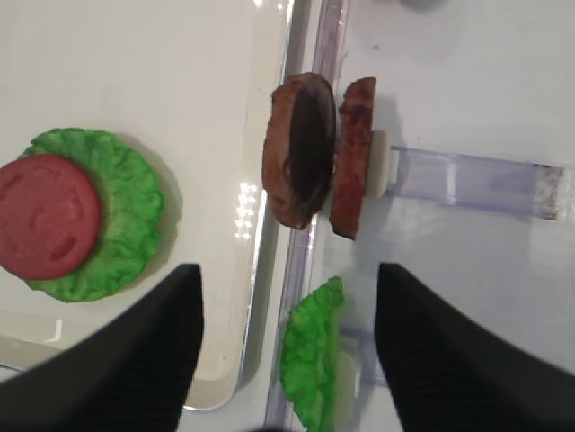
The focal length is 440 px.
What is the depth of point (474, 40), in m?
0.289
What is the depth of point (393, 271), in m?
0.113
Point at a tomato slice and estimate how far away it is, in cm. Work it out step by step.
Location: (50, 211)
Edge pixels: (50, 155), (50, 278)
Span in pixels = 278 - 155 = 123 px
Actual span ≈ 8.2 cm
Depth = focal length * actual span / span in pixels = 440 * 8.2 / 123 = 29.3 cm
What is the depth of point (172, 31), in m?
0.315
